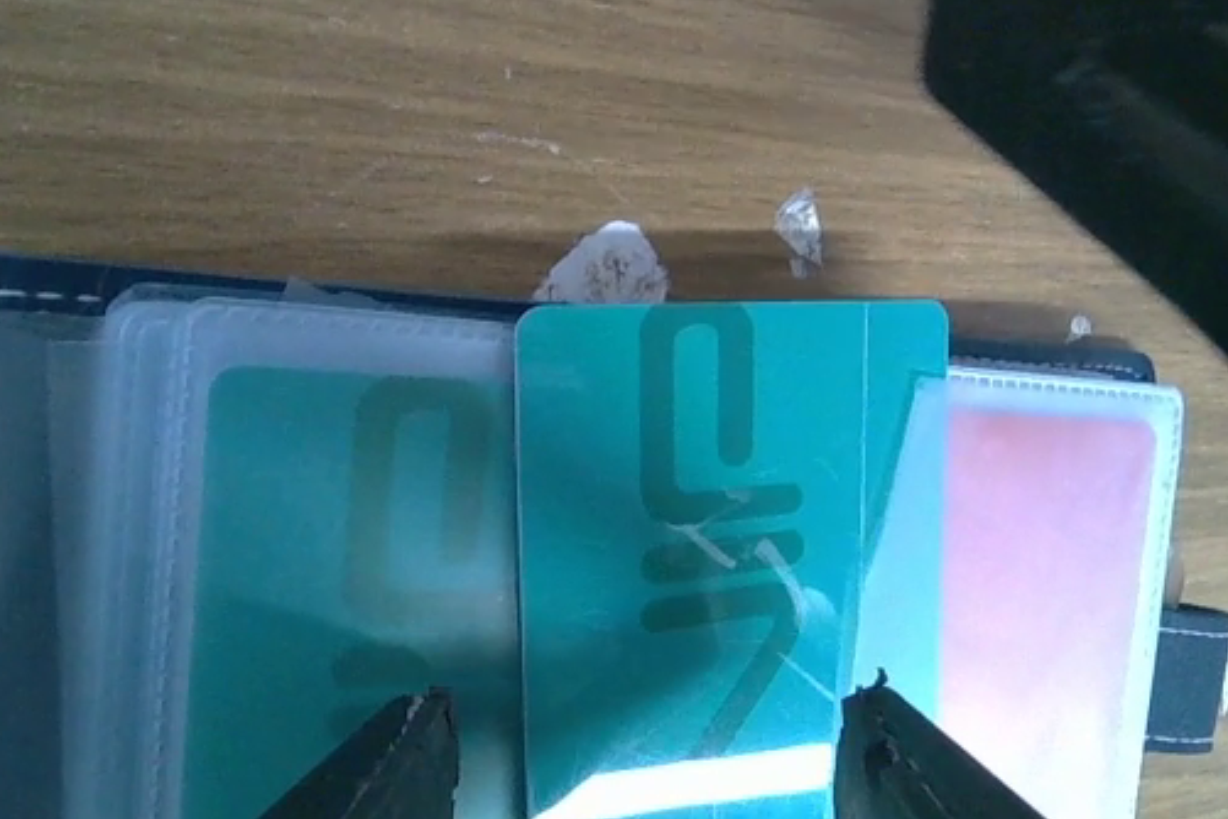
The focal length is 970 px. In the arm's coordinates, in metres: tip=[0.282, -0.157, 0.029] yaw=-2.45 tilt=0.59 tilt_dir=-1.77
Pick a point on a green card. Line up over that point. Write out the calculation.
Green card: at (702, 545)
Spot straight below the gripper: (611, 725)
Error right in the image ≈ 0.010 m
Error up in the image ≈ 0.019 m
Image right, in the arm's axes = (cos(yaw), sin(yaw)) = (cos(-2.45), sin(-2.45)) = (-0.770, -0.638)
Image up, in the arm's axes = (-sin(yaw), cos(yaw)) = (0.638, -0.770)
Move = error right × image right + error up × image up = 0.010 × (-0.770, -0.638) + 0.019 × (0.638, -0.770) = (0.004, -0.021) m
Target = tip + move = (0.282, -0.157) + (0.004, -0.021) = (0.286, -0.178) m
Length of the move = √(0.004² + (-0.021)²) = 0.021 m
Lined up before the move (within 0.02 m)? 0.021 ≥ 0.02, so no
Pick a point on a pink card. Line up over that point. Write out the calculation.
Pink card: at (1045, 570)
Spot straight below the gripper: (611, 725)
Error right in the image ≈ 0.061 m
Error up in the image ≈ 0.009 m
Image right, in the arm's axes = (cos(yaw), sin(yaw)) = (cos(-2.45), sin(-2.45)) = (-0.770, -0.638)
Image up, in the arm's axes = (-sin(yaw), cos(yaw)) = (0.638, -0.770)
Move = error right × image right + error up × image up = 0.061 × (-0.770, -0.638) + 0.009 × (0.638, -0.770) = (-0.041, -0.046) m
Target = tip + move = (0.282, -0.157) + (-0.041, -0.046) = (0.241, -0.203) m
Length of the move = √((-0.041)² + (-0.046)²) = 0.062 m
Lined up before the move (within 0.02 m)? 0.062 ≥ 0.02, so no
